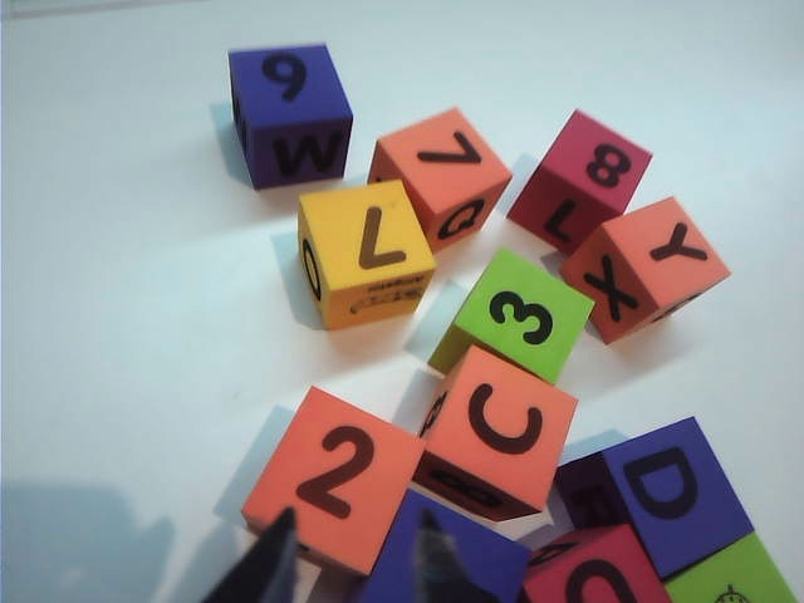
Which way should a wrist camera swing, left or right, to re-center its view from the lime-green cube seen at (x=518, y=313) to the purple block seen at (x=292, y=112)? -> left
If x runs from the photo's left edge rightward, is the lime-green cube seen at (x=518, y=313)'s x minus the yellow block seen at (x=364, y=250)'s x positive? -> yes
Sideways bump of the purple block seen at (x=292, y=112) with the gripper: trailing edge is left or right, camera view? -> right
